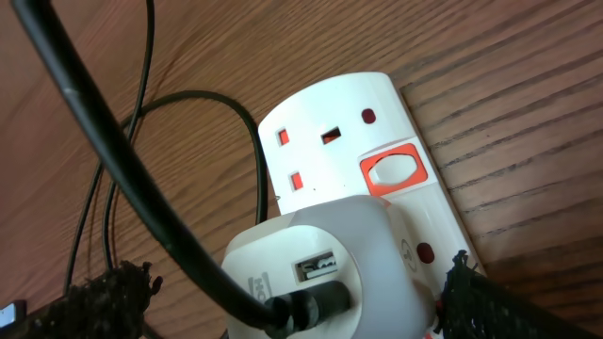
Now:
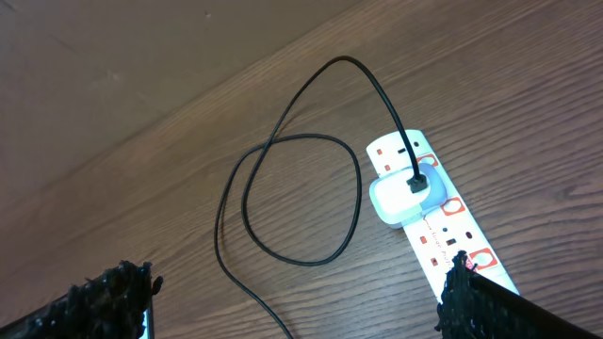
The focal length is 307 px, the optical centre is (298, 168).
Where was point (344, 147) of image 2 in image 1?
[241, 117]
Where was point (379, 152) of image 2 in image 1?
[282, 137]
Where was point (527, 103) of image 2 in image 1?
out of view
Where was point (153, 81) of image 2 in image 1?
out of view
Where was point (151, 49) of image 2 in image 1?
out of view
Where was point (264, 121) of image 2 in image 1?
[139, 70]
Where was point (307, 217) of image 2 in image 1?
hidden
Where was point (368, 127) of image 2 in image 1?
[288, 69]
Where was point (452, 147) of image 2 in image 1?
[477, 113]
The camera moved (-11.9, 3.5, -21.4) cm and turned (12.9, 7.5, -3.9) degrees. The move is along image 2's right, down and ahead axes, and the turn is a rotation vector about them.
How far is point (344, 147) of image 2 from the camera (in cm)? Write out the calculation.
Same point in image 1: (241, 117)
Lens distortion: small
With the camera's turn undone = (241, 117) rotated by (-12.9, -7.5, 3.9) degrees = (200, 181)
Disparity in x = 200 - 344 = -144 px
Pixels from centre = 200 - 298 = -98 px
Depth = (focal length · move right - pixels from centre · move ahead) / disparity = (307 · (-11.9) - (-98) · (-21.4)) / (-144) = (-3653.3 - 2097.2) / (-144) = -5750.5 / (-144) = 39.9 cm
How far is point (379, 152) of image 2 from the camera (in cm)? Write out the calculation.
Same point in image 1: (282, 137)
Lens distortion: small
With the camera's turn undone = (282, 137) rotated by (-12.9, -7.5, 3.9) degrees = (241, 204)
Disparity in x = 241 - 379 = -138 px
Pixels from centre = 241 - 298 = -57 px
Depth = (focal length · move right - pixels from centre · move ahead) / disparity = (307 · (-11.9) - (-57) · (-21.4)) / (-138) = (-3653.3 - 1219.8) / (-138) = -4873.1 / (-138) = 35.3 cm
